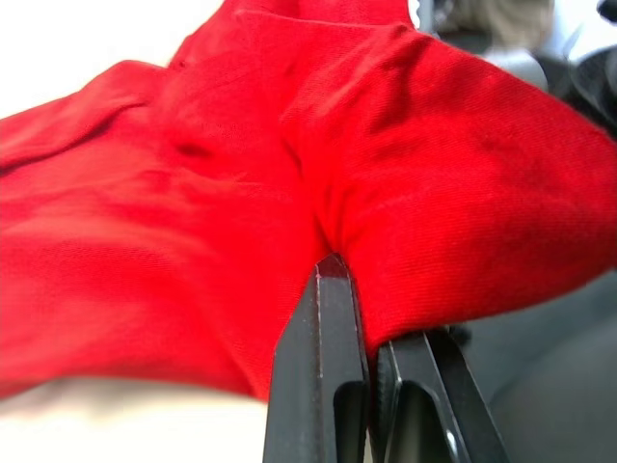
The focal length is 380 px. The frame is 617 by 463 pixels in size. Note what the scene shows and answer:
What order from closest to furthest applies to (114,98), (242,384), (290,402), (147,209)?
(290,402), (242,384), (147,209), (114,98)

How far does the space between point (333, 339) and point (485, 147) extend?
1.97 inches

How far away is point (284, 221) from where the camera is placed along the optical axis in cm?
11.0

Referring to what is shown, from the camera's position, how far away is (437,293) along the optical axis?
0.209 ft

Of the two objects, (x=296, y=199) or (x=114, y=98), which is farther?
(x=114, y=98)

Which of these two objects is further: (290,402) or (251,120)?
(251,120)

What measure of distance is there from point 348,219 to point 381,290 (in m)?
0.024

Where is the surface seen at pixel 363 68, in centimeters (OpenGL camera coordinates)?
(1.4, 4.2, -9.8)

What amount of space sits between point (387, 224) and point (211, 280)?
0.171ft

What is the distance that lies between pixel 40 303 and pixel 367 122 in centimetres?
10.7

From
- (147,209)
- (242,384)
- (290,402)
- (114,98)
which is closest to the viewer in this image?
(290,402)

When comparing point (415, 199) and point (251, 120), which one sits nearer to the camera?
point (415, 199)

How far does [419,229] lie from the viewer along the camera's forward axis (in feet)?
0.224

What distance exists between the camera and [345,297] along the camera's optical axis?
6.8 cm

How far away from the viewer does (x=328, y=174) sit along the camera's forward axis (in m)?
0.098

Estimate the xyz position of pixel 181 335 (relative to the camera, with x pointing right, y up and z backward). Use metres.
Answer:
(-0.033, -0.027, -0.099)

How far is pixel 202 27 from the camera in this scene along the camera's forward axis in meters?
0.174

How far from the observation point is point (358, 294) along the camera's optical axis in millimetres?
70

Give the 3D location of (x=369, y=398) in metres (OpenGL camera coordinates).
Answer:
(0.010, -0.027, -0.061)

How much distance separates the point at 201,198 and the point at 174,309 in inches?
1.50

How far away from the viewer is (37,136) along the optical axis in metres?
0.184

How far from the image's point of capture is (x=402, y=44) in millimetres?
94

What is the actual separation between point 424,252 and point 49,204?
0.488 feet
